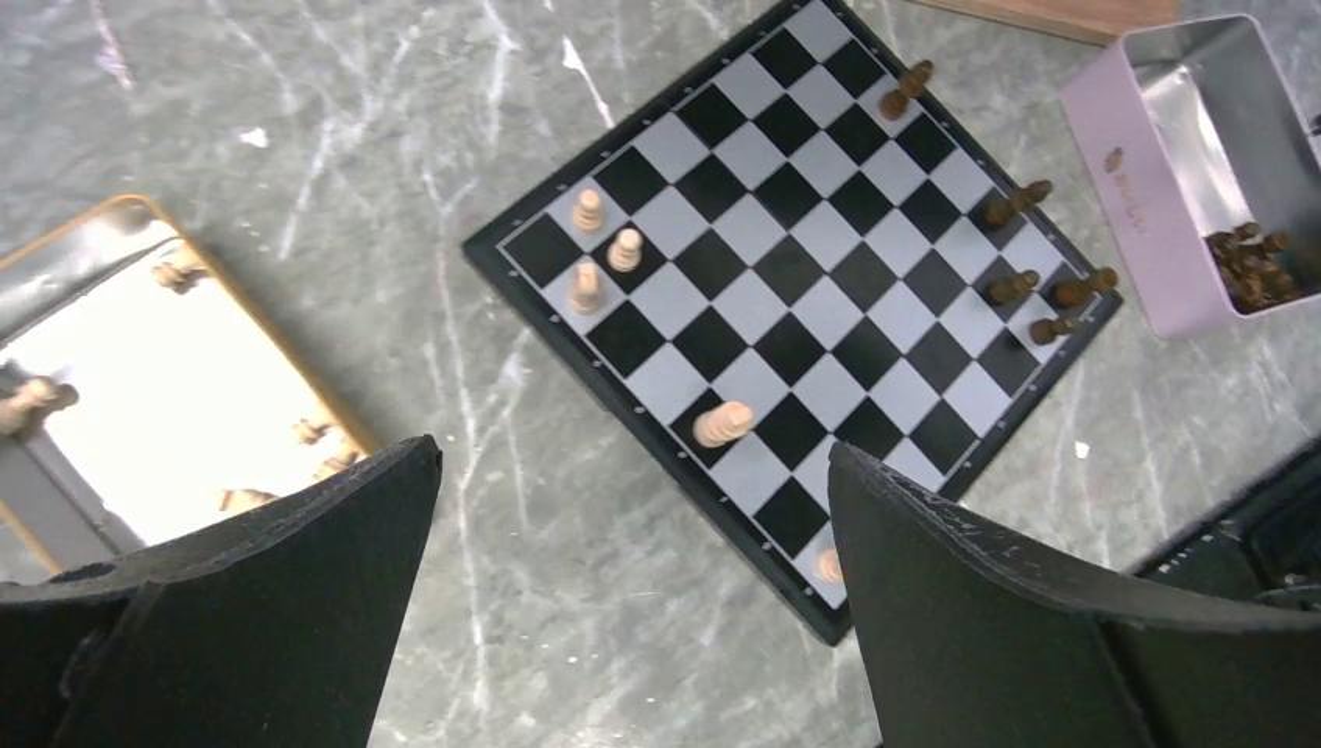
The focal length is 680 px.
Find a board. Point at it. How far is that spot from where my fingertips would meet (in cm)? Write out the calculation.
Where the fingertips would meet: pixel (631, 457), depth: about 14.9 cm
Board: pixel (799, 307), depth: about 37.1 cm
Forward = object depth - fingertip depth = 37.1 - 14.9 = 22.2 cm
Right of the fingertips: about 8.4 cm
Down from the fingertips: about -5.6 cm
Distance = sqrt(forward^2 + right^2 + down^2) = sqrt(22.2^2 + 8.4^2 + (-5.6)^2) = 24.4 cm
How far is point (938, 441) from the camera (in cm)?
37.2
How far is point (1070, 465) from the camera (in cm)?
40.3
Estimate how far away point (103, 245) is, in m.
0.305
